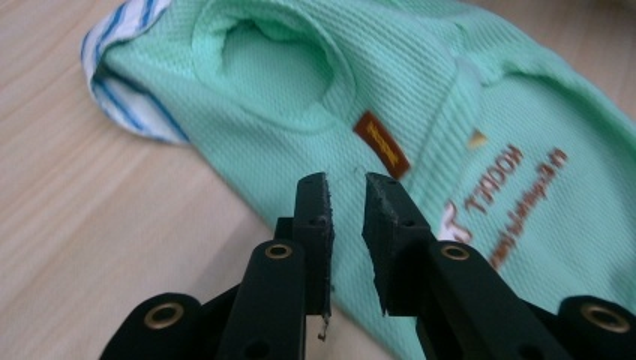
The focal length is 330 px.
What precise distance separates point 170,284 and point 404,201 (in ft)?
0.309

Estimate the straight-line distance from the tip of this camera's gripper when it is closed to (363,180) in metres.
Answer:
0.015

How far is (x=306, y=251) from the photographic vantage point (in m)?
0.074

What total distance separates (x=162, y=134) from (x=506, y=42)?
15.8 cm

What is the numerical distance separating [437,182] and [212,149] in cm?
8.8

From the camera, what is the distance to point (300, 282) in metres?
0.060

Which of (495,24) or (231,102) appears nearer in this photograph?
(231,102)

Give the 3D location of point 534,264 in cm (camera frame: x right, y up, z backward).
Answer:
(7.9, -3.1, -11.7)

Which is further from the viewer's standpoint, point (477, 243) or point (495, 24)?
point (495, 24)

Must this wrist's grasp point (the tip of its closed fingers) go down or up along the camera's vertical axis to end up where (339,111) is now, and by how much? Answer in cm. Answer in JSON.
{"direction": "up", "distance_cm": 3.5}

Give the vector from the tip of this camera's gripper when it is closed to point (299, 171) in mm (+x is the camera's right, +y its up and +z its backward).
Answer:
(-17, 11, -12)

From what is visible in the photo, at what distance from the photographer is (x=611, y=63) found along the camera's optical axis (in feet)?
0.604

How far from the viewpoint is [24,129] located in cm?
14.2

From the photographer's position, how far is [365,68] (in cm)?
11.8

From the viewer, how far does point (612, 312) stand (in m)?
0.057

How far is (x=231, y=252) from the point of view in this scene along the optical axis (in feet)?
0.425

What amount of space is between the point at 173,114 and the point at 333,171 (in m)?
0.065

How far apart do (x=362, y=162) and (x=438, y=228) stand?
0.036 metres

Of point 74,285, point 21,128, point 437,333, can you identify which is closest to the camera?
point 437,333

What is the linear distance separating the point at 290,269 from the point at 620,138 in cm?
16.4

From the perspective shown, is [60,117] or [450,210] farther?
[60,117]

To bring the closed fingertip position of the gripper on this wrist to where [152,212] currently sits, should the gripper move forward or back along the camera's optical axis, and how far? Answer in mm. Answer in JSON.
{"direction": "forward", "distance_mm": 19}

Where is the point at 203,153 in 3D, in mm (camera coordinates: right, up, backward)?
(-50, 12, -141)

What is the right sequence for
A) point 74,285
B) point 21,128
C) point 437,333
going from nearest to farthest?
point 437,333 < point 74,285 < point 21,128

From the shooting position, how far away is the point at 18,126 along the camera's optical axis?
143mm

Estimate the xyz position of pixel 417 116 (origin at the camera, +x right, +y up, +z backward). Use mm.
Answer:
(35, 23, -115)

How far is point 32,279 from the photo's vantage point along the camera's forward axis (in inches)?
4.74
